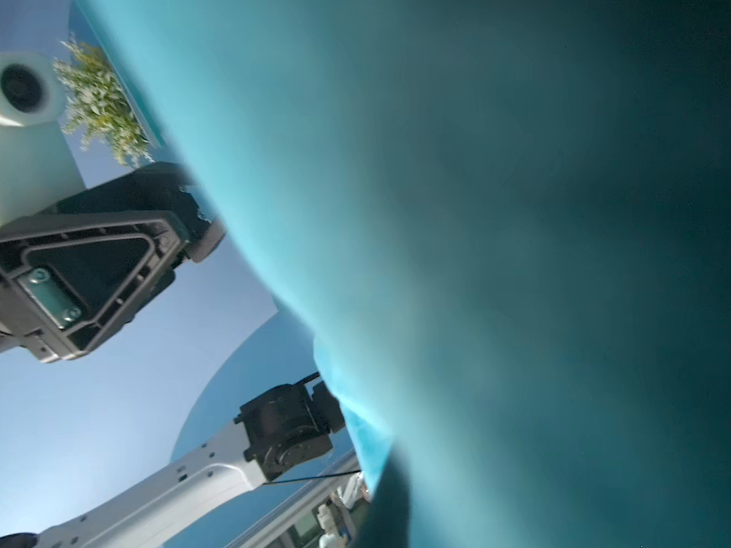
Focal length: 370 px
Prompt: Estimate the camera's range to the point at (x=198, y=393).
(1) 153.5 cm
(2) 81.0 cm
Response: 2

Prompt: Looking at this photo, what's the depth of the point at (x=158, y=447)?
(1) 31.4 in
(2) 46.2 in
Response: 1

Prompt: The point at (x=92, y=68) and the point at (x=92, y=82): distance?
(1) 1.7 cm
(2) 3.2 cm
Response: 1

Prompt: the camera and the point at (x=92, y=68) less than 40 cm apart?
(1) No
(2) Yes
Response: 1

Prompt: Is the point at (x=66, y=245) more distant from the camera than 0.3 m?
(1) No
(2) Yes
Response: 1

